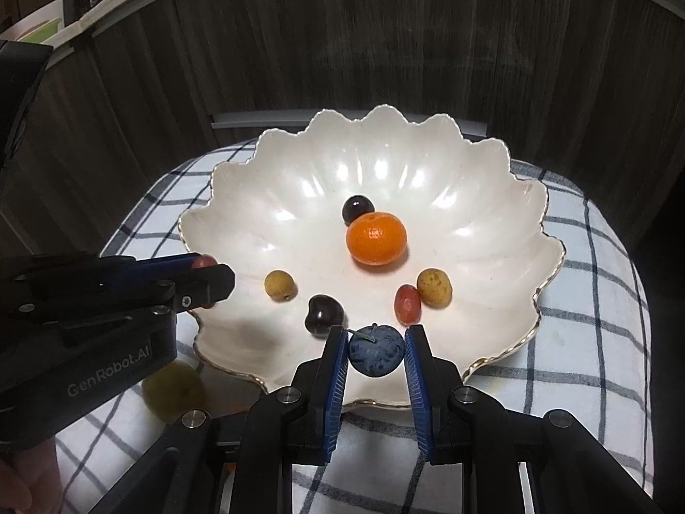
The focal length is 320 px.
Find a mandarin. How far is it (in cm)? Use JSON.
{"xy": [376, 237], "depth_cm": 23.5}
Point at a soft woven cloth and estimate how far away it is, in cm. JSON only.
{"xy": [378, 505], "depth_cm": 14.9}
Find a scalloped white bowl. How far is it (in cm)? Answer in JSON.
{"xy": [470, 218], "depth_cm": 27.3}
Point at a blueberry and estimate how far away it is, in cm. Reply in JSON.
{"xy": [376, 347], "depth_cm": 11.5}
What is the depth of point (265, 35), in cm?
44.4
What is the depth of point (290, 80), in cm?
51.4
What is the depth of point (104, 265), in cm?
11.5
